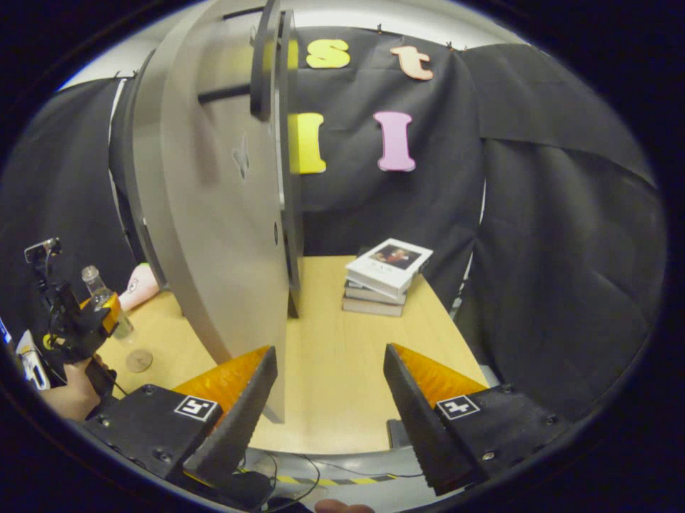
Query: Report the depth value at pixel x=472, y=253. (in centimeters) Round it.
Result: 106
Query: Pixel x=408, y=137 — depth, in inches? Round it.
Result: 32
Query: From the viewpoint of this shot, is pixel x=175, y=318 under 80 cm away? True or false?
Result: true
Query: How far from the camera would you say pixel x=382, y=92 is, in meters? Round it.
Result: 0.74
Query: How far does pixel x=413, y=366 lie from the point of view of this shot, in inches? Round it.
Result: 4
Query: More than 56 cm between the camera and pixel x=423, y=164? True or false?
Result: true
